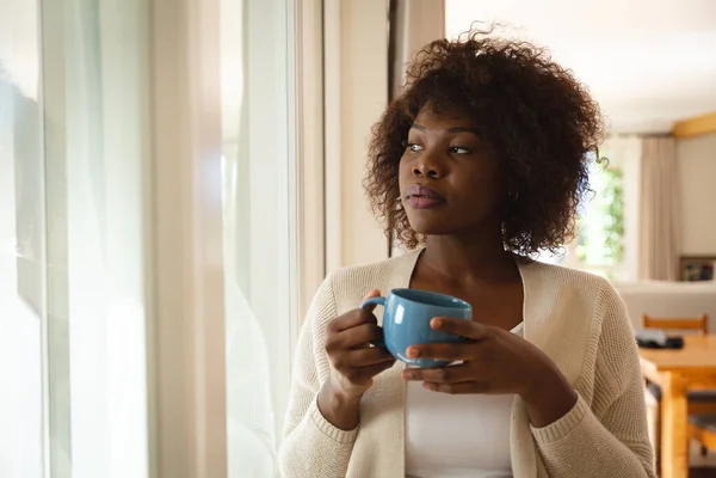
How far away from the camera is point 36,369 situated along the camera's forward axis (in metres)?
0.56

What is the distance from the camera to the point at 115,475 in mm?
691

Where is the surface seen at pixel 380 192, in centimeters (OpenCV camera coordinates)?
(4, -8, 116)

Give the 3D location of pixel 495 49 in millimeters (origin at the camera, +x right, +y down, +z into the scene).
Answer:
(212, -291, 994)

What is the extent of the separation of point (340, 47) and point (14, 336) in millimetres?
1532

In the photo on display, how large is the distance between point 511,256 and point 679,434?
2.30 metres

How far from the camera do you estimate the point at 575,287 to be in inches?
39.5

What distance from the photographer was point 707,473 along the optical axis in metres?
3.54

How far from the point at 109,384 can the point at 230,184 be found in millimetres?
523

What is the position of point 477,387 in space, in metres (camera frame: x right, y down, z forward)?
(0.14, 0.18, 0.76)

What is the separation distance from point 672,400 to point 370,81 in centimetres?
199

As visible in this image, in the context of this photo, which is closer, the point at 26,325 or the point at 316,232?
the point at 26,325

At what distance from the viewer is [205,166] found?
0.80m

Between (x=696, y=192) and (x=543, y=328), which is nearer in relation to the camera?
(x=543, y=328)

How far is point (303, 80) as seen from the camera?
5.78 ft

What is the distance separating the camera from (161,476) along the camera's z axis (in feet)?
2.46

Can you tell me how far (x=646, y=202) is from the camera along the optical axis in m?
8.37

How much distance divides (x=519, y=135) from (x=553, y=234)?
0.23 m

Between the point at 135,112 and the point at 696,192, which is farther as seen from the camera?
the point at 696,192

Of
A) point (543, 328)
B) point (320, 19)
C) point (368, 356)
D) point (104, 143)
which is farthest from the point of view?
point (320, 19)

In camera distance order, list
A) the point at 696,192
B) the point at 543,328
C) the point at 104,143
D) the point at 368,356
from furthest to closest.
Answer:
the point at 696,192, the point at 543,328, the point at 368,356, the point at 104,143

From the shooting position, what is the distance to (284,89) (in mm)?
1688

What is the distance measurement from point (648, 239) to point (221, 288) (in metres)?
8.47
